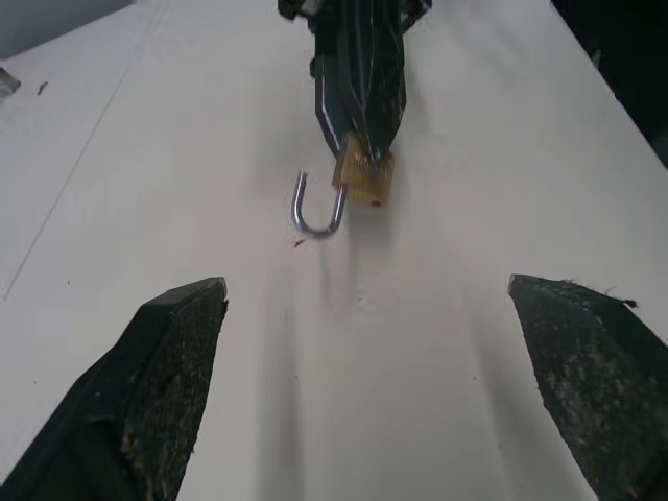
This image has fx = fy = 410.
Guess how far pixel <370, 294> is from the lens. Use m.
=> ~0.178 metres.
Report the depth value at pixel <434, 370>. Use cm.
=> ~15.1 centimetres.
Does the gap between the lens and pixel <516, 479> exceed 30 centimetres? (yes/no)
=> No.
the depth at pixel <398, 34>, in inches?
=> ~6.2 inches.
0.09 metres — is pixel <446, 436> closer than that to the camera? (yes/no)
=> No.
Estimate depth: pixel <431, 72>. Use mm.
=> ~245 millimetres.
